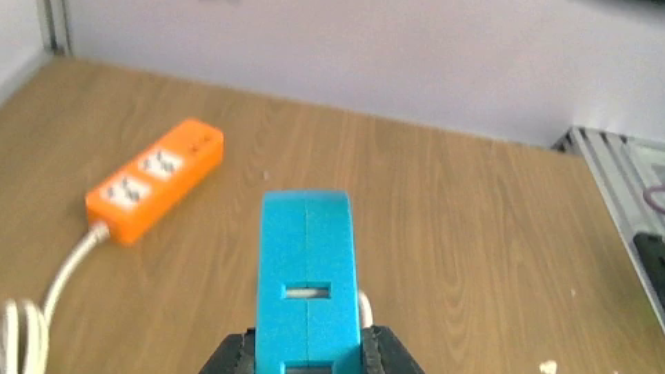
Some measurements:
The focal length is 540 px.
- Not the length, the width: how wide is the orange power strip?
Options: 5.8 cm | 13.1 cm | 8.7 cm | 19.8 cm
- 5.8 cm
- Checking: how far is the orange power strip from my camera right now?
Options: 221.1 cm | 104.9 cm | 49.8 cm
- 49.8 cm
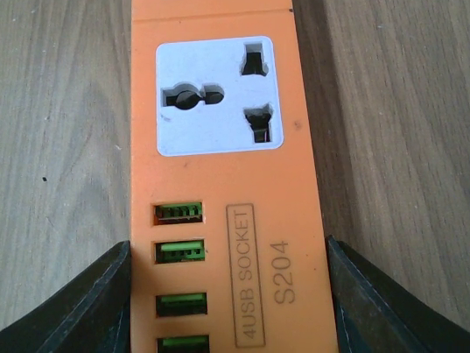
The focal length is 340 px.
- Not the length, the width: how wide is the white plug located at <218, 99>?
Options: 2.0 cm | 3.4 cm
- 3.4 cm
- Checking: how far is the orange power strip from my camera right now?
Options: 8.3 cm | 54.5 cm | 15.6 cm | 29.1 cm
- 8.3 cm
